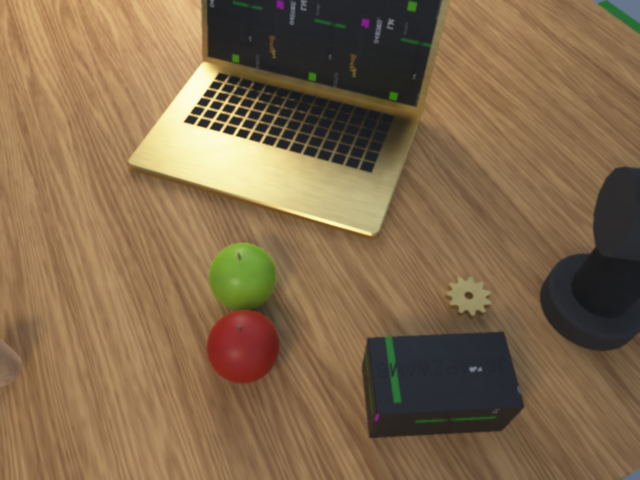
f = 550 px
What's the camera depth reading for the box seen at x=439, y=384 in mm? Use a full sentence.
The camera sees the box seen at x=439, y=384 at a depth of 471 mm.
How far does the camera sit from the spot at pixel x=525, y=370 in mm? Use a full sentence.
The depth of the spot at pixel x=525, y=370 is 553 mm.
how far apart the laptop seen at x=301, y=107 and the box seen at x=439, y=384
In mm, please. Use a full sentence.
The direct distance between the laptop seen at x=301, y=107 and the box seen at x=439, y=384 works out to 438 mm.
